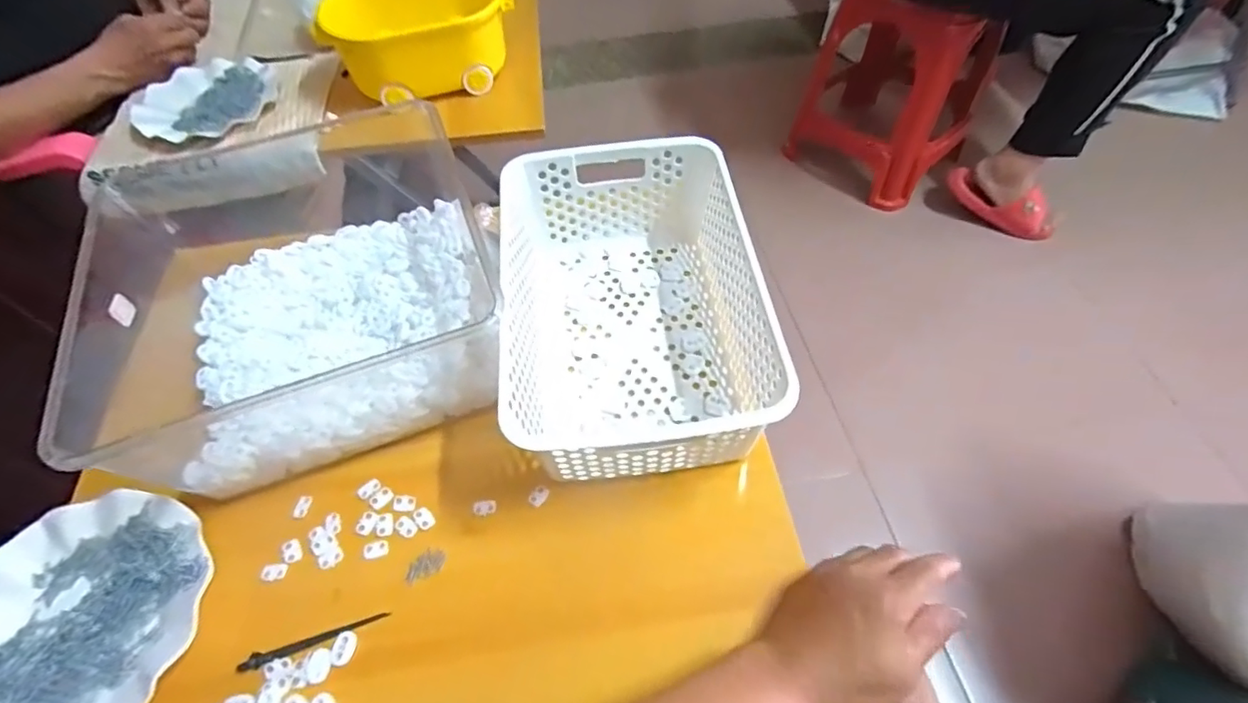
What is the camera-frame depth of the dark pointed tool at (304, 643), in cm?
41.7
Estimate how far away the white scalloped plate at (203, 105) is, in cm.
80.1
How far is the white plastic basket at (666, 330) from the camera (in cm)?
51.5
